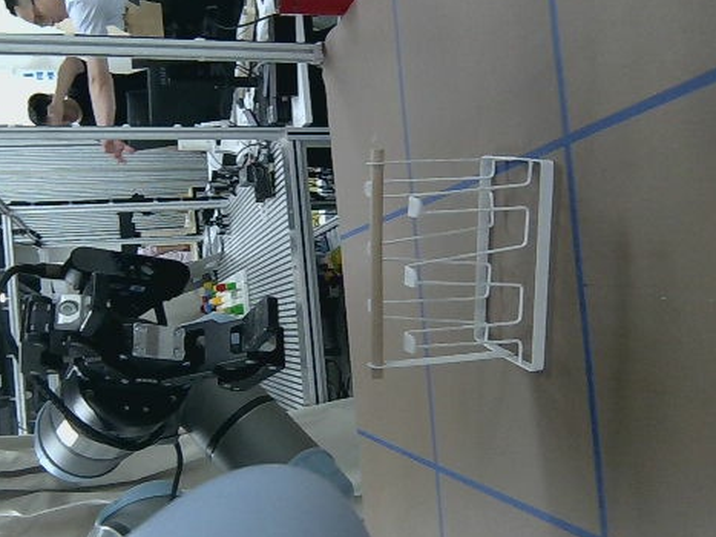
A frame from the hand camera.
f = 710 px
Of point <365, 111> and point <713, 143>, the one nearer the lens is point <713, 143>.
Point <365, 111> and point <479, 349> sit about 54.7 centimetres from each other.
From where the picture was taken, point <652, 511> is about 62.3 centimetres away.
Seen from the camera, point <614, 385> lies at a depth of 66.3 centimetres.
